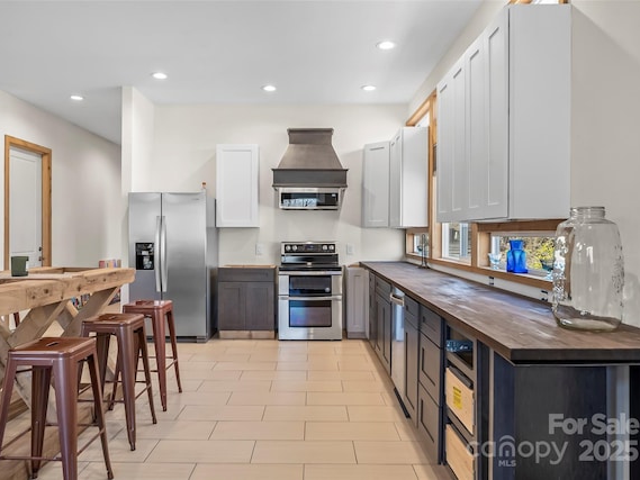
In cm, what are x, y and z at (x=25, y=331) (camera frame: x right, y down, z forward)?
(-176, 54, 254)

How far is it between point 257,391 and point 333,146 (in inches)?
133

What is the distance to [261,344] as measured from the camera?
5.08 metres

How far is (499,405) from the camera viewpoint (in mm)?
1601

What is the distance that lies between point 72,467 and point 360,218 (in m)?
4.44

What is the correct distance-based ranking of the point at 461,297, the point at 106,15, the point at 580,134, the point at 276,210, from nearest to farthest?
1. the point at 580,134
2. the point at 461,297
3. the point at 106,15
4. the point at 276,210

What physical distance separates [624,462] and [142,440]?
2.51 m

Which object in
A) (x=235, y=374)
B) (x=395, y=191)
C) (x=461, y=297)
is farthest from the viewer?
(x=395, y=191)

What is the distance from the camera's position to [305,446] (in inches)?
105

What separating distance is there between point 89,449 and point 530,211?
2.82 meters

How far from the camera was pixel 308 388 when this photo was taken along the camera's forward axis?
12.0 feet

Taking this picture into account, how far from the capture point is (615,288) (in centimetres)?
170

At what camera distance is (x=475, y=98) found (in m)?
2.60

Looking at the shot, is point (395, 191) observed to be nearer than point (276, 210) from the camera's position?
Yes

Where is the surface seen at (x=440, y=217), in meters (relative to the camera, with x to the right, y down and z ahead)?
(0.91, -0.17, 3.34)

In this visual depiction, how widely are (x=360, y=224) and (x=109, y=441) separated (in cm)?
394

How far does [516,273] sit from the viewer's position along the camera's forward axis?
2786 mm

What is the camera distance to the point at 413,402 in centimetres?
284

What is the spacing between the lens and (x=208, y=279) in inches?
204

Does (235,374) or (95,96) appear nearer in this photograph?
(235,374)

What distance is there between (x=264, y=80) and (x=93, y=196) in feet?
14.0

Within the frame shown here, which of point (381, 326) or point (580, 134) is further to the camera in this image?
point (381, 326)

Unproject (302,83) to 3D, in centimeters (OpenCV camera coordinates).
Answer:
(-21, -178, 496)
